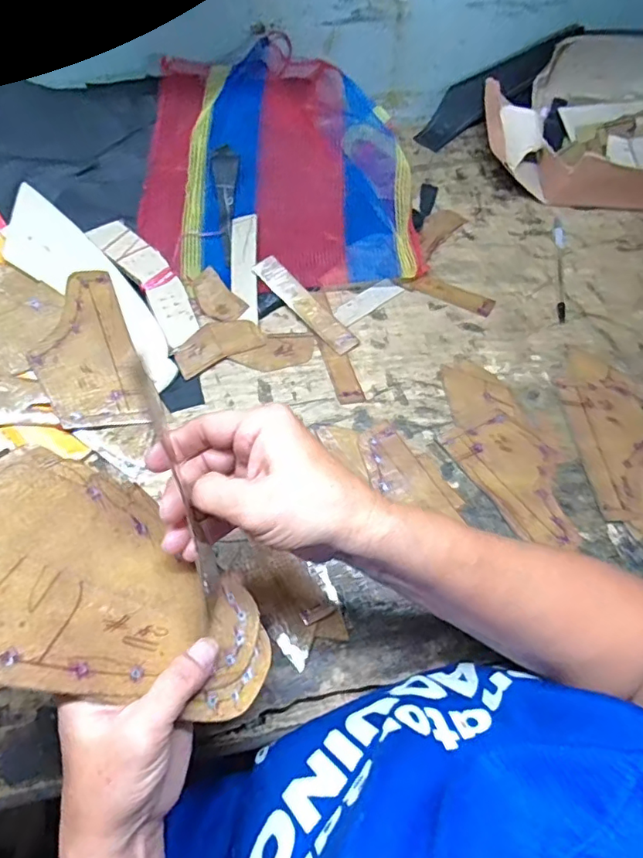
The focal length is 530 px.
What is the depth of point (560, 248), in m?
0.555
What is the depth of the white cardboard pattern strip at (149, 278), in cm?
49.9
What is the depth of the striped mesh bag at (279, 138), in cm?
54.5
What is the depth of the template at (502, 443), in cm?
46.5
